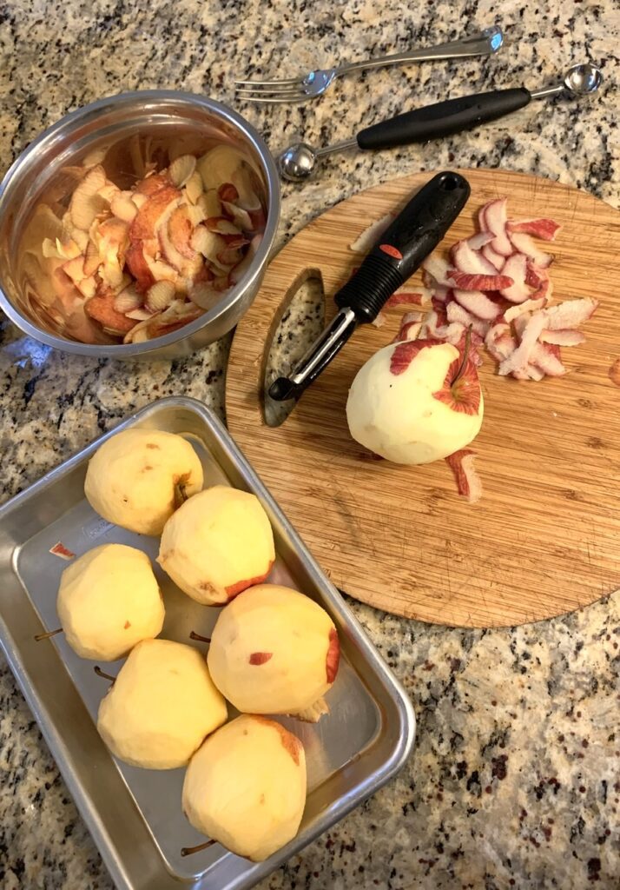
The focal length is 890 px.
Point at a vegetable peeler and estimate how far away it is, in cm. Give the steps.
Position in the image: (380, 274)
Opposite edges: (280, 401), (461, 176)
Apparent size = sqrt((461 - 280)**2 + (401 - 176)**2) = 289 px
Real size ~ 17.7 cm
Depth = focal length * real size / apparent size = 890 * 17.7 / 289 = 54.5 cm
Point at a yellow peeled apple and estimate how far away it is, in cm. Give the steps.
Position in the image: (248, 786)
Opposite edges: (240, 855), (257, 716)
Apparent size = sqrt((257 - 240)**2 + (855 - 716)**2) = 140 px
Real size ~ 6.9 cm
Depth = focal length * real size / apparent size = 890 * 6.9 / 140 = 43.9 cm
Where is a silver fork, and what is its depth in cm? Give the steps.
Position in the image: (328, 75)
Opposite edges: (240, 96), (502, 37)
Apparent size = sqrt((502 - 240)**2 + (96 - 37)**2) = 269 px
Real size ~ 19.0 cm
Depth = focal length * real size / apparent size = 890 * 19.0 / 269 = 62.9 cm
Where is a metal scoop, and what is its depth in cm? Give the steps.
Position in the image: (438, 121)
Opposite edges: (280, 167), (600, 73)
Apparent size = sqrt((600 - 280)**2 + (167 - 73)**2) = 334 px
Real size ~ 22.2 cm
Depth = focal length * real size / apparent size = 890 * 22.2 / 334 = 59.2 cm
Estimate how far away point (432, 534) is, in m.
0.518
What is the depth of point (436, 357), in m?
0.497
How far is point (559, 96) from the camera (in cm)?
60.6
